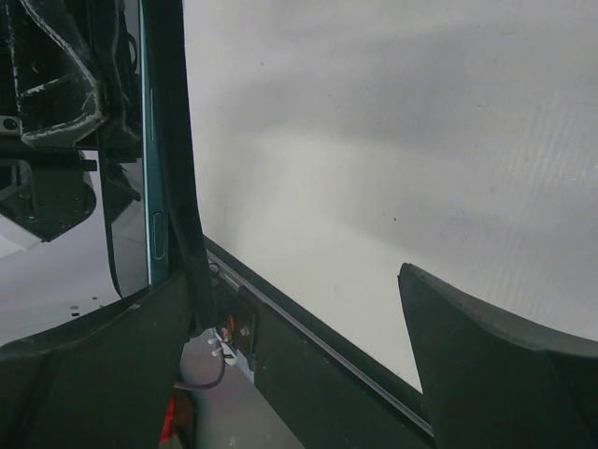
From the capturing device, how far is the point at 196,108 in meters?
0.64

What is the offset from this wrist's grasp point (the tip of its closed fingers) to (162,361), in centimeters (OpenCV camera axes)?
(-4.2, 2.4, -3.6)

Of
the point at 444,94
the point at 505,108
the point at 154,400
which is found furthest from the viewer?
the point at 444,94

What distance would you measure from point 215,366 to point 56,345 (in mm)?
618

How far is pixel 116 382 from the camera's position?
8.6 centimetres

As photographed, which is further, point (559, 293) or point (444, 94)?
point (444, 94)

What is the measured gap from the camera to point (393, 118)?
11.60 inches

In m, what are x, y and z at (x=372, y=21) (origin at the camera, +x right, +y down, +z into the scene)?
(0.061, -0.174, 0.304)

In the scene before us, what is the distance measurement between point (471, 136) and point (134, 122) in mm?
208

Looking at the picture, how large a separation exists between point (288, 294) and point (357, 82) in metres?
0.25

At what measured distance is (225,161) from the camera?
0.55m

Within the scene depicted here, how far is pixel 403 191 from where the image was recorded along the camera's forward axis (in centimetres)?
29.3

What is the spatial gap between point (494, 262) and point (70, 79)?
25.9 centimetres

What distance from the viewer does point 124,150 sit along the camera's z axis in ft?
0.46

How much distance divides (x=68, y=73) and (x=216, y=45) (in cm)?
43.6

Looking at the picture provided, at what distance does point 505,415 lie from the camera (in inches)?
2.86

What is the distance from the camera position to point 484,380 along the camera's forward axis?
0.265 feet

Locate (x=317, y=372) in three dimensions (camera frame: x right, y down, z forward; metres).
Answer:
(0.019, 0.157, 0.400)

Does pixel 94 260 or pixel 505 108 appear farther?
pixel 94 260

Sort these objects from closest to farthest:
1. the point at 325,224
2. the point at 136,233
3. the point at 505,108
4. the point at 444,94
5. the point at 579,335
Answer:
the point at 136,233, the point at 579,335, the point at 505,108, the point at 444,94, the point at 325,224

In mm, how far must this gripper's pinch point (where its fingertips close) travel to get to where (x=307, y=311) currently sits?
271

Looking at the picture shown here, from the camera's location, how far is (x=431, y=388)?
0.373 ft

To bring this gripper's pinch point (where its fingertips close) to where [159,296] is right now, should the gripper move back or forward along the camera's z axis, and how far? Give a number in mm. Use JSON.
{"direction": "back", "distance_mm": 37}

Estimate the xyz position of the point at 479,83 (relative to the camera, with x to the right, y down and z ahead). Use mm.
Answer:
(118, -95, 237)

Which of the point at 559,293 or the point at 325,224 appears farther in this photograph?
the point at 325,224

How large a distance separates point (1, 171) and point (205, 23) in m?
0.42

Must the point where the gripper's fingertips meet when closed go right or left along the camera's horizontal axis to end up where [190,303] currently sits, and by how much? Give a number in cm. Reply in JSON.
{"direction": "left", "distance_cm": 4.1}
